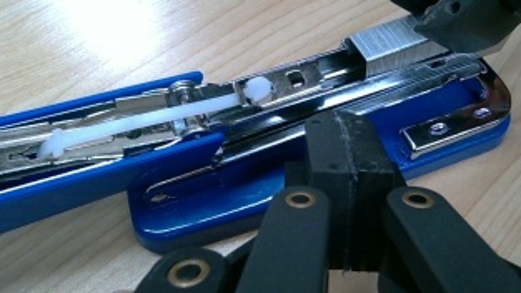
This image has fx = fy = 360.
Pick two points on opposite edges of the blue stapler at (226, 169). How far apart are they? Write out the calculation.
Actual size ≈ 4.3 cm
Edge pixels: (206, 85), (242, 230)
Size in pixels = sqrt((242 - 206)^2 + (230 - 85)^2) = 149 px
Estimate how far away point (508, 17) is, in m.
0.089
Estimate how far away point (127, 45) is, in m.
0.154
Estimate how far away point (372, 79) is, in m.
0.109
